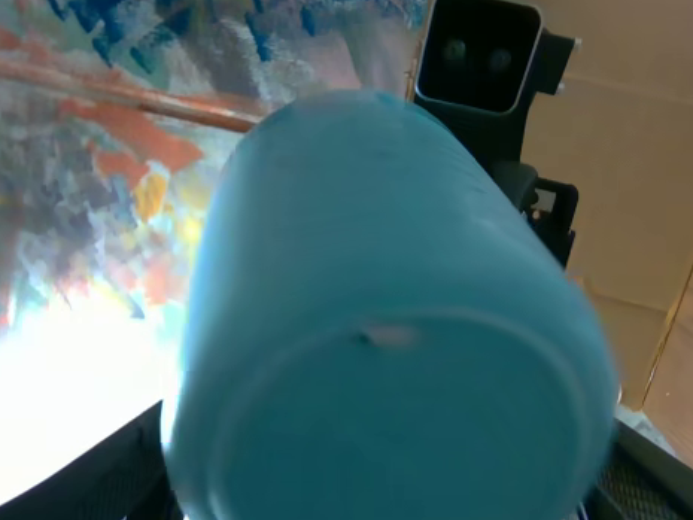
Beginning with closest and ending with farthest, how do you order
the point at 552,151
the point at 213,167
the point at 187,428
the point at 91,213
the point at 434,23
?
the point at 187,428, the point at 434,23, the point at 552,151, the point at 213,167, the point at 91,213

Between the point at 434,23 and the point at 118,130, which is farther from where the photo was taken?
the point at 118,130

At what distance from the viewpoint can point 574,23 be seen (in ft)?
2.723

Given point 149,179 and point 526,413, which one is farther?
point 149,179

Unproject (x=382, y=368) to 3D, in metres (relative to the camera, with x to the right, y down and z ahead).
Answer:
(0.005, 0.015, 0.065)

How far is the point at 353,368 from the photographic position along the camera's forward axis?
0.064 metres

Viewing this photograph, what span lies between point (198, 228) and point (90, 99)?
1.169 ft

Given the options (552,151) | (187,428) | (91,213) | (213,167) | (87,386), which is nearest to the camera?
(187,428)

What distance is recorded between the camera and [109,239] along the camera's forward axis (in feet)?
3.665

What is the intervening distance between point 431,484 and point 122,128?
3.746 feet

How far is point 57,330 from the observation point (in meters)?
1.197

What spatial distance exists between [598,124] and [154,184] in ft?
2.974

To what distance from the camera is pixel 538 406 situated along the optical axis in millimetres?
66

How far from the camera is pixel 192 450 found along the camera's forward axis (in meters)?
0.064

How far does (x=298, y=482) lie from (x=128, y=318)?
3.927 feet

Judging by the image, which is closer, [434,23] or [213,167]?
[434,23]

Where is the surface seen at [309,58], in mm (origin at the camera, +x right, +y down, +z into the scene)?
(-71, -394, 947)

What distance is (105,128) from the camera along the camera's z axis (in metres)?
1.063

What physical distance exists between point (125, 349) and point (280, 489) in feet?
4.032

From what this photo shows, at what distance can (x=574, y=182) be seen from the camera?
88.7 centimetres

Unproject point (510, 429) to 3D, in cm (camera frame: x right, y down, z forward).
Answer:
(2.3, 2.4, 6.7)

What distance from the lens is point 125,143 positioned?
1.060m

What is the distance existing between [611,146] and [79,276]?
3.843 feet
